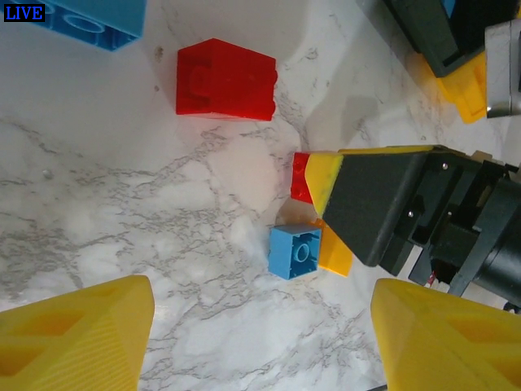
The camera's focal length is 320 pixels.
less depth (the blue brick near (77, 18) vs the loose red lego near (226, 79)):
the blue brick
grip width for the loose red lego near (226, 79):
3.2 cm
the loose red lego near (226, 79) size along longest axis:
4.9 cm
